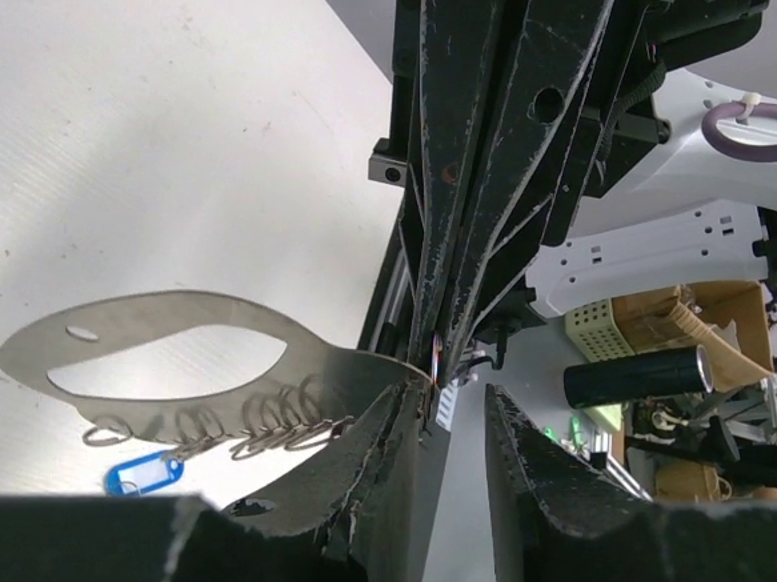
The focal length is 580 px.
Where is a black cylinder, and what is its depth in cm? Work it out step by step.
Pixel: (659, 373)
Edges: (565, 386), (709, 368)
Size in pixels = sqrt((709 - 565)^2 + (386 - 368)^2) = 145 px
Actual size ≈ 21.1 cm
Distance from the camera = focal length * actual size / size in pixels = 580 * 21.1 / 145 = 84.4 cm
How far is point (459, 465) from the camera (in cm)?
64.0
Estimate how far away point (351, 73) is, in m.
0.619
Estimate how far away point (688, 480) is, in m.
3.667
